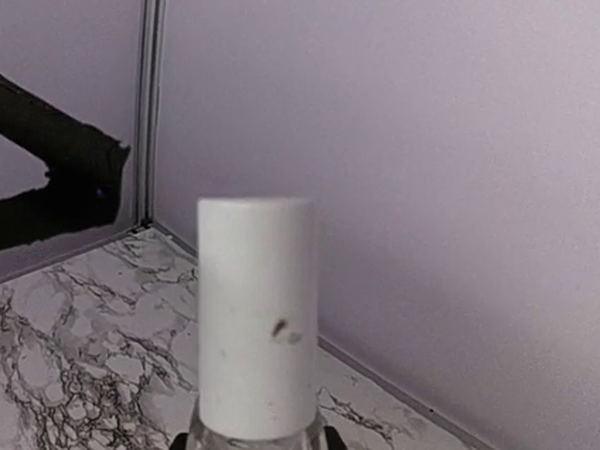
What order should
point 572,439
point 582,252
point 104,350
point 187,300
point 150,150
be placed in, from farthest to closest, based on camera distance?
point 150,150 > point 187,300 > point 104,350 > point 572,439 > point 582,252

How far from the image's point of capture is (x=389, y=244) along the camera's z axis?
24.75 inches

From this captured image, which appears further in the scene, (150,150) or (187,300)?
(150,150)

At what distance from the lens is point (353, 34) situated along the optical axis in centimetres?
57.3

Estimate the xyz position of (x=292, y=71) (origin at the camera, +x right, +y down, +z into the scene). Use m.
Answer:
(-0.009, -0.210, 0.647)

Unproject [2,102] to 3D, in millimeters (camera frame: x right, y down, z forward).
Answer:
(-59, -24, 82)

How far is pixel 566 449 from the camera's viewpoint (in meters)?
0.532

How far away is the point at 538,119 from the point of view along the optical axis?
1.534ft

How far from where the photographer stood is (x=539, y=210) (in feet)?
1.616

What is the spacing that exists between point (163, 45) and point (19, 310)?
1.662ft

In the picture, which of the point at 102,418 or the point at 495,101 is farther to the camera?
the point at 102,418

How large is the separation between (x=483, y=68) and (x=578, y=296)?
0.892 ft

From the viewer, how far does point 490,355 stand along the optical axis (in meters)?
0.575

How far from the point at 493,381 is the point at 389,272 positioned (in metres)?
0.202

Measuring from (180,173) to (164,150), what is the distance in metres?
0.057

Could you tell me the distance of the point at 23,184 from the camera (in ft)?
2.336

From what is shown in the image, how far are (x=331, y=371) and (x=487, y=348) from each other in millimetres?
220

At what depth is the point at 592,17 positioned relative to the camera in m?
0.397

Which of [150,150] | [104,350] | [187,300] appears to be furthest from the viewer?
[150,150]

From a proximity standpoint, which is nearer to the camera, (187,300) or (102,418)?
(102,418)

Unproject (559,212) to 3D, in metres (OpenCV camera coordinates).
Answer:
(0.282, -0.010, 0.479)

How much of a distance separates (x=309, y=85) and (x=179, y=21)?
0.944ft

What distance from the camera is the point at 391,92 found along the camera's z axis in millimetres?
567
